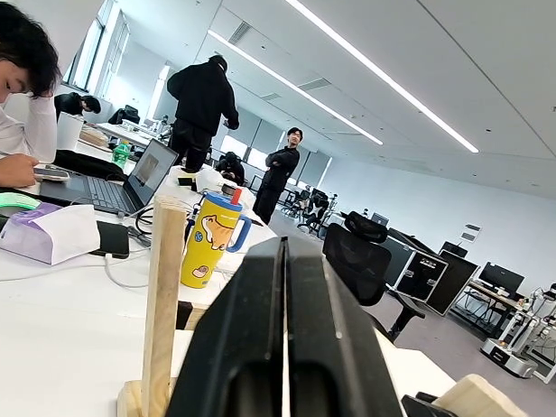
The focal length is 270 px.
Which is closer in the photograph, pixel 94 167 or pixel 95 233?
pixel 95 233

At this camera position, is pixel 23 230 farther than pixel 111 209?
No

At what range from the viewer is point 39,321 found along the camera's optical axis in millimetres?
354

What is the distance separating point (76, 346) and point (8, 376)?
0.246ft

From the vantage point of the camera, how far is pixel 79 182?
93.9cm

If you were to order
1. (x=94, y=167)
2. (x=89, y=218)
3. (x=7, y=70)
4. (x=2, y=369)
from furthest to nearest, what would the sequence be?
(x=94, y=167) → (x=7, y=70) → (x=89, y=218) → (x=2, y=369)

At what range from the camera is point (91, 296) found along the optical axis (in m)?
0.442

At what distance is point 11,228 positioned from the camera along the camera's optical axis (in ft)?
1.498

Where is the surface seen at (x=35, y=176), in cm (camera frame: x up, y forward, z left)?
(9.3, 81.6, 70.9)

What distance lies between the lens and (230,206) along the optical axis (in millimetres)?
580

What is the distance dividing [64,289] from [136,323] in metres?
0.130

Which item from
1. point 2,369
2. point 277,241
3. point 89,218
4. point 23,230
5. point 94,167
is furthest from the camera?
point 94,167

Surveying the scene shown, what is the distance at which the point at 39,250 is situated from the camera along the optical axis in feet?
1.524

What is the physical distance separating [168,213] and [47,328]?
311mm

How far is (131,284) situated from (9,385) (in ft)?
0.850

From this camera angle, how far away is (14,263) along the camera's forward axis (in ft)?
1.449

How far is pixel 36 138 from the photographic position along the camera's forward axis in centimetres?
95.0

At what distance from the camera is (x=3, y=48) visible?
71.8 cm

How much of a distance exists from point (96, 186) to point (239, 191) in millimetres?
650

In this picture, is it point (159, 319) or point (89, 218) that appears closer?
point (159, 319)

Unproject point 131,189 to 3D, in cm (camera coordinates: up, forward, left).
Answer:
(6.7, 102.5, 54.2)

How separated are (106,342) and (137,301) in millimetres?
115

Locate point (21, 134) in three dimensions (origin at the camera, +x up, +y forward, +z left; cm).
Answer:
(25.0, 95.6, 87.5)
